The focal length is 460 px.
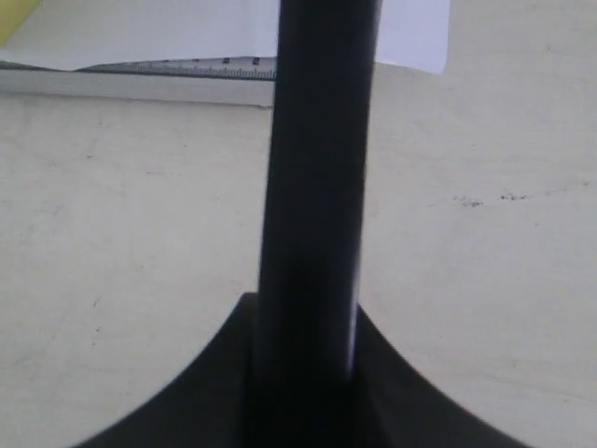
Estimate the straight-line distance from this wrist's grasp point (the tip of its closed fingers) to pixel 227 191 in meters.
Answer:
0.084

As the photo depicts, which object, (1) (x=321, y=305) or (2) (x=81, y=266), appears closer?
(1) (x=321, y=305)

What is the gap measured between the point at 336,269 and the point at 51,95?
0.541ft

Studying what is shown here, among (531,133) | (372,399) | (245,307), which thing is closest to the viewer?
(372,399)

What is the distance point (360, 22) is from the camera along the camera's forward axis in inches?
3.37

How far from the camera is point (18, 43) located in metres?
0.156

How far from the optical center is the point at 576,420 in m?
0.185

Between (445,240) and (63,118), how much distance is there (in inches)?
6.50

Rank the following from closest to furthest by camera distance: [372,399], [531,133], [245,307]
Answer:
[372,399], [245,307], [531,133]

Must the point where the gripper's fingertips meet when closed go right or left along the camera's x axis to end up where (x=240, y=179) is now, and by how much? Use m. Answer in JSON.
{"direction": "left", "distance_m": 0.022}

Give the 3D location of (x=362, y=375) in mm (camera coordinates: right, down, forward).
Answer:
(12, 30, 80)

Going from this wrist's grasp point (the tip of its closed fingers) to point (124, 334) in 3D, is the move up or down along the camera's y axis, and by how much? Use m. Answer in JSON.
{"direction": "down", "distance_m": 0.023}

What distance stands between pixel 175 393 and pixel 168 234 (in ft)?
0.410

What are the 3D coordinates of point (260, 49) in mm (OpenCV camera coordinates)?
(-11, -48, 149)

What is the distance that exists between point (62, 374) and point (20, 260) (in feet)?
0.168

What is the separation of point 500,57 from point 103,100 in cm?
16.1

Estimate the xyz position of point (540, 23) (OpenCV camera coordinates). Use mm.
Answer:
(95, -67, 180)

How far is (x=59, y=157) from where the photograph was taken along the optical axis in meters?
0.195

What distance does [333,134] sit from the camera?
3.33 inches

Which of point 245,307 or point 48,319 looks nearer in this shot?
point 245,307

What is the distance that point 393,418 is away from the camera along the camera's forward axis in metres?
0.067

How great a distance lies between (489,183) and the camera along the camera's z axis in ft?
0.603

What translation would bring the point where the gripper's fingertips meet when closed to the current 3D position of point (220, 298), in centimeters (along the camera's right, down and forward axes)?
(-3.1, 0.7, 7.2)

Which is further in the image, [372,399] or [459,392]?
[459,392]

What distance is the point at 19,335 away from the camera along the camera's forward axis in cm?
19.8

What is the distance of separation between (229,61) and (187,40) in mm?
15

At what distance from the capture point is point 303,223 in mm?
83
